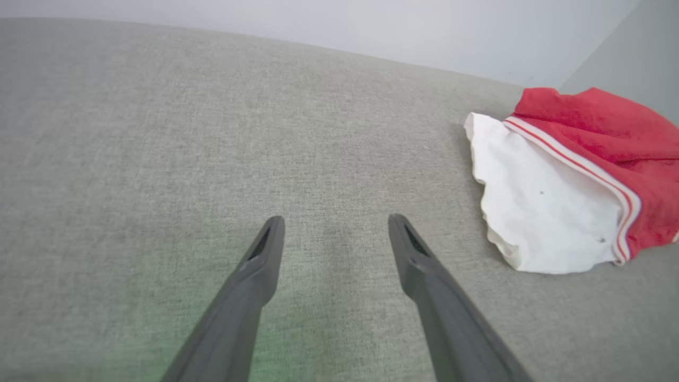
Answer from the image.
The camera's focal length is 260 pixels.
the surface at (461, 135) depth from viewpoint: 23.3 cm
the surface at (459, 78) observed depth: 30.1 cm
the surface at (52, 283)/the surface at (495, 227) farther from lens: The surface at (495, 227)
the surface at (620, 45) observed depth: 57.7 cm
